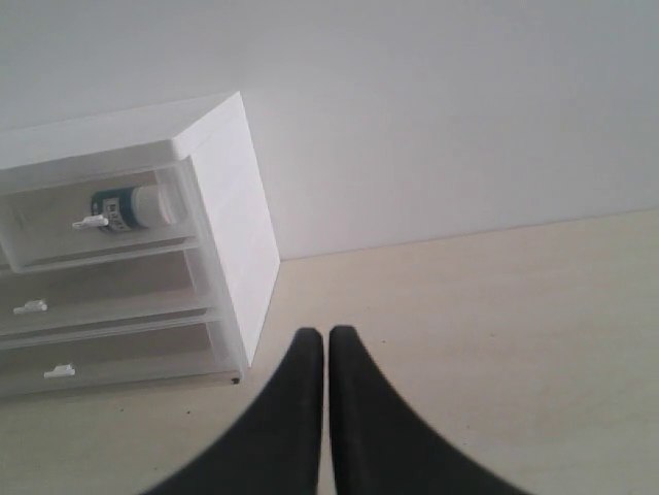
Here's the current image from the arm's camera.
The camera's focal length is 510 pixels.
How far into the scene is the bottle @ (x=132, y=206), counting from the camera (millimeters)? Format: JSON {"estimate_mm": 422}
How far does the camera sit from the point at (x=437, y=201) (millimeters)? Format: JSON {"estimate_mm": 656}
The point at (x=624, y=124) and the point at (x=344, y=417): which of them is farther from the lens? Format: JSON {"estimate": "point at (x=624, y=124)"}
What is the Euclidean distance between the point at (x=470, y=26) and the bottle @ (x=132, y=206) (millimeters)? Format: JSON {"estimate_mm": 402}
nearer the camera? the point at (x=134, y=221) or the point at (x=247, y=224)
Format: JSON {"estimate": "point at (x=134, y=221)"}
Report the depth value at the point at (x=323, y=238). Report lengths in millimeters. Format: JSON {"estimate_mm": 687}
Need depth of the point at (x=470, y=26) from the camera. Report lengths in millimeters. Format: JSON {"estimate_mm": 562}
